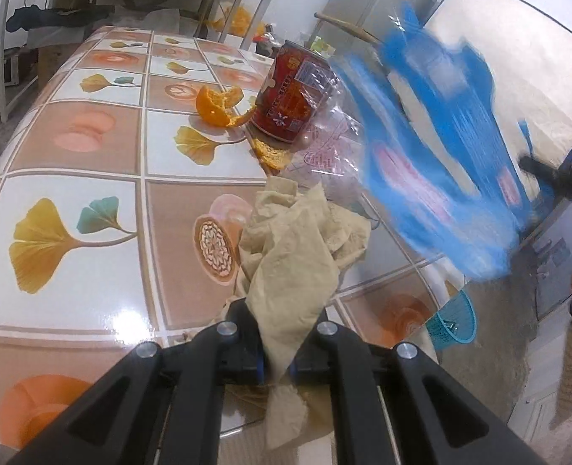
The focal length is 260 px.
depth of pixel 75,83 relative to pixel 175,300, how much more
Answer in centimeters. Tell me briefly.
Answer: Pixel 75,83 sits 5.3 cm further back.
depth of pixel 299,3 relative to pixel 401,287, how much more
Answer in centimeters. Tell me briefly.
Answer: Pixel 299,3 sits 145.0 cm further back.
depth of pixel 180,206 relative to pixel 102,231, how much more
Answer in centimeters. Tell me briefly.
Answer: Pixel 180,206 sits 3.5 cm further back.
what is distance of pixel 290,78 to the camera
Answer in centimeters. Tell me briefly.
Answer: Around 21.1 cm.
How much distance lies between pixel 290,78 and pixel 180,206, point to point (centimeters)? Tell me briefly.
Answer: 16.0 cm
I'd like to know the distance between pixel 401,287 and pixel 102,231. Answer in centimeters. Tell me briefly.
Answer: ~20.1 cm
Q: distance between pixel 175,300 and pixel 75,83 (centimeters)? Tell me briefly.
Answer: ~24.3 cm
